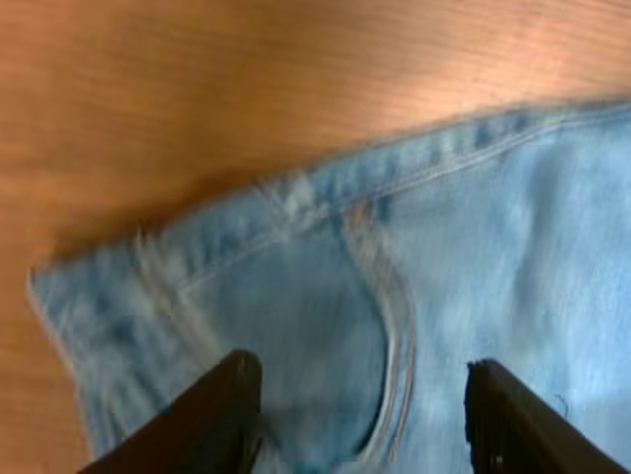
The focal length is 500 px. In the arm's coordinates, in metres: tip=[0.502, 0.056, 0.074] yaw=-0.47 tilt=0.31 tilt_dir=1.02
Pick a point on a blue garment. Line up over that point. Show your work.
Blue garment: at (604, 246)
Where the gripper would land: (359, 262)
Gap right in the picture ≈ 0.087 m
Gap up in the picture ≈ 0.007 m
Picture right, in the arm's axes = (cos(yaw), sin(yaw)) = (cos(-0.47), sin(-0.47)) = (0.892, -0.453)
Picture up, in the arm's axes = (-sin(yaw), cos(yaw)) = (0.453, 0.892)
Move = gap right · picture right + gap up · picture up = 0.087 · (0.892, -0.453) + 0.007 · (0.453, 0.892) = (0.081, -0.033) m
Target = tip + move = (0.502, 0.056) + (0.081, -0.033) = (0.583, 0.023) m
Distance to move = √(0.081² + (-0.033)²) = 0.087 m
Lined up before moving (within 0.02 m)? 0.087 ≥ 0.02, so no
